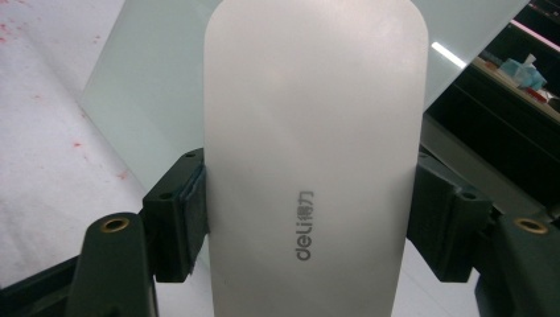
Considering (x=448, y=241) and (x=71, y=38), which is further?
(x=71, y=38)

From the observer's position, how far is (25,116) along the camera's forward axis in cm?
21.5

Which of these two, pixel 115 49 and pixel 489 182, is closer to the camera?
pixel 115 49

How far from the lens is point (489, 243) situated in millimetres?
67

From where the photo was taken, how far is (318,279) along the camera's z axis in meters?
0.09

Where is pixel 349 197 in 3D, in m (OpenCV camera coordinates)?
(0.021, 0.011, 0.084)

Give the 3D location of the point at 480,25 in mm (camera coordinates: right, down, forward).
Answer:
(86, -57, 122)

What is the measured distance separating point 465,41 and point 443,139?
157.6cm

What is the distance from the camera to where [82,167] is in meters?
0.21

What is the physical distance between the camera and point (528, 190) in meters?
1.34

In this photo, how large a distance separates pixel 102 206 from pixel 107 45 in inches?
4.92

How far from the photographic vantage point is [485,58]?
1054 mm

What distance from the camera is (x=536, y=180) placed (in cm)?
131.5

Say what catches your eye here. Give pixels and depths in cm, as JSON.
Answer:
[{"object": "board", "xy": [152, 79], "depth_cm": 20.4}]

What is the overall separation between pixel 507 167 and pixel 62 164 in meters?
1.72

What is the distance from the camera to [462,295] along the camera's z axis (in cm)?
27.3

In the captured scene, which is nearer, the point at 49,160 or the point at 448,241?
the point at 448,241

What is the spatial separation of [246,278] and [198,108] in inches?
5.00
